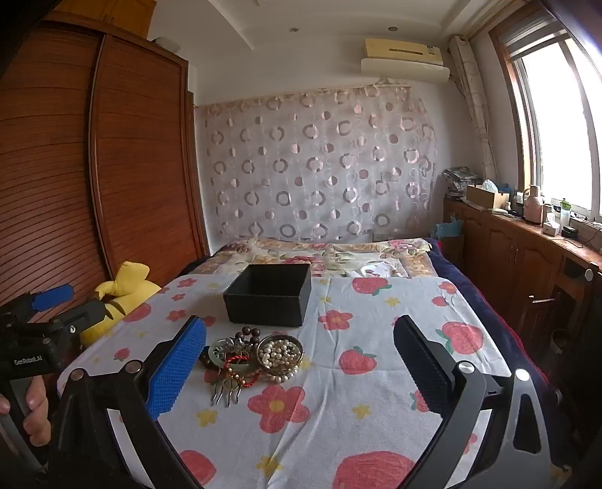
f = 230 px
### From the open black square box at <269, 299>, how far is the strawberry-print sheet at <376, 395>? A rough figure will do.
0.20 m.

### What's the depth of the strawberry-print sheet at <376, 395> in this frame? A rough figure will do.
0.21 m.

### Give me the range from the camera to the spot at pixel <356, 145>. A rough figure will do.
1.92 m.

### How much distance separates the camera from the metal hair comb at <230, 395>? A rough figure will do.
0.23 m.

